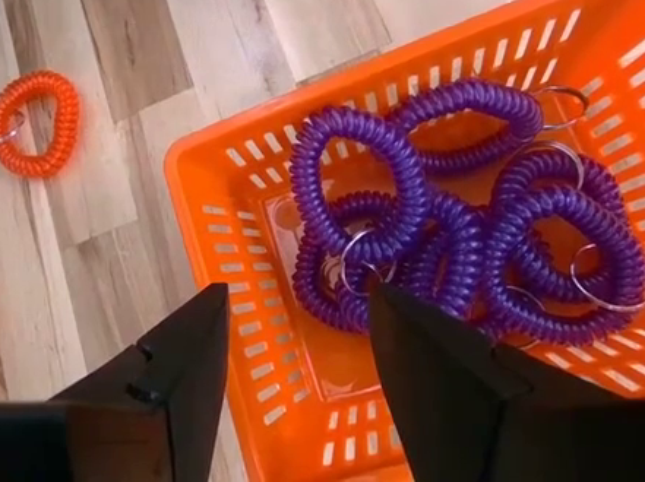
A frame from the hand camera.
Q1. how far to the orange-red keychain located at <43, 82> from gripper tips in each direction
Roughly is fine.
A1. Left by 12 cm, up by 4 cm, forward by 15 cm

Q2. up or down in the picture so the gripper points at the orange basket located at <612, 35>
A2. Up

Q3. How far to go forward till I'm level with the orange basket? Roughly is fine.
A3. 6 cm

